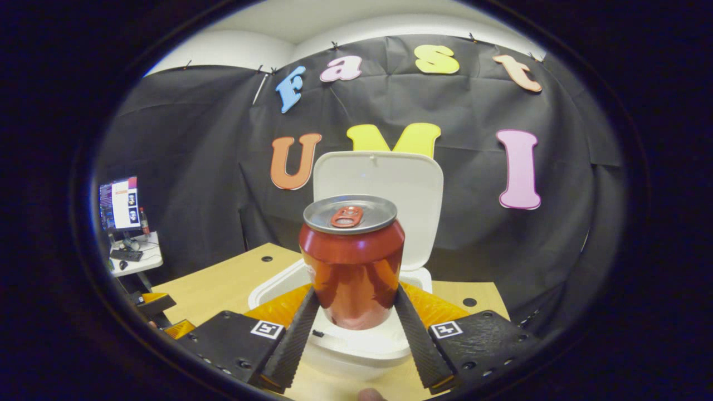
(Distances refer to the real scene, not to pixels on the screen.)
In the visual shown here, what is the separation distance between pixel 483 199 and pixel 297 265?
0.571 metres

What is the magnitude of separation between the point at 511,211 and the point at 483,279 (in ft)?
1.069

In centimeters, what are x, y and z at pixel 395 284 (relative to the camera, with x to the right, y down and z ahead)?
(2.4, 5.9, 10.7)

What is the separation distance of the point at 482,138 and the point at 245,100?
1.379 meters

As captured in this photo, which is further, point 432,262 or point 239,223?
point 239,223

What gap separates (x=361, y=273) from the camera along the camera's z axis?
0.083m

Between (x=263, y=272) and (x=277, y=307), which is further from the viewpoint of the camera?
(x=263, y=272)

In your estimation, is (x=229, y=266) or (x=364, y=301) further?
(x=229, y=266)

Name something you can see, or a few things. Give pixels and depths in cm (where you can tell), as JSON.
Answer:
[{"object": "red pop can", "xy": [352, 262], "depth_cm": 8.0}, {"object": "raised lid", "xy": [384, 184], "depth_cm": 24.7}, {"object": "monitor", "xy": [118, 203]}]

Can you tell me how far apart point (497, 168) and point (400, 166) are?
1.510 feet

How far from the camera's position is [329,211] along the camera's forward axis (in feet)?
0.334

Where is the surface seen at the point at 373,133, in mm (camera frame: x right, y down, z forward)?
(53, -316, 624)

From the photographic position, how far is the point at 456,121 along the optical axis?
49.1cm

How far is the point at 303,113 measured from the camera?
75.3 cm

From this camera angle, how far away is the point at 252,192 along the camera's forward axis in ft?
3.002

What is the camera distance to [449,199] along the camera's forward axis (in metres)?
0.541

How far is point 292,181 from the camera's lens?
80.8 cm

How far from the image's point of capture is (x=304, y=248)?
0.091 metres
